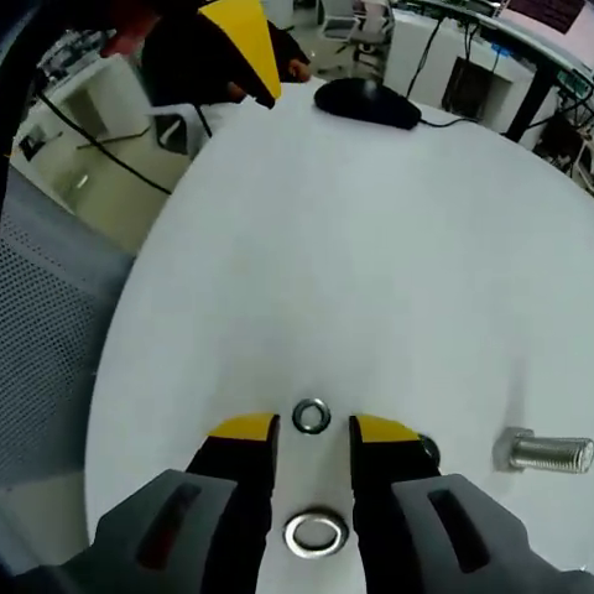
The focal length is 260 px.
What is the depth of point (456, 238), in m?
0.16
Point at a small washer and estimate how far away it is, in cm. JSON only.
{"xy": [311, 416], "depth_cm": 12.1}
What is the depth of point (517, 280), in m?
0.14
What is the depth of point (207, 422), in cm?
12.1
